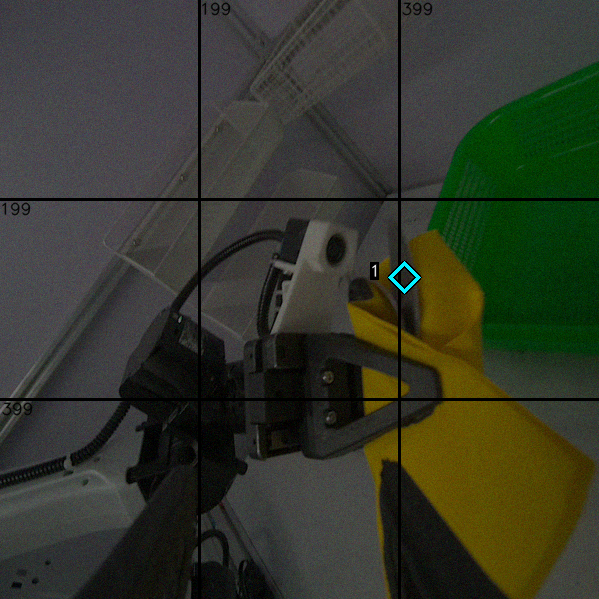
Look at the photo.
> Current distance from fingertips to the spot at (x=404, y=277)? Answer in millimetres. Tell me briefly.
Distance from the fingertips to the spot at (x=404, y=277): 137 millimetres.
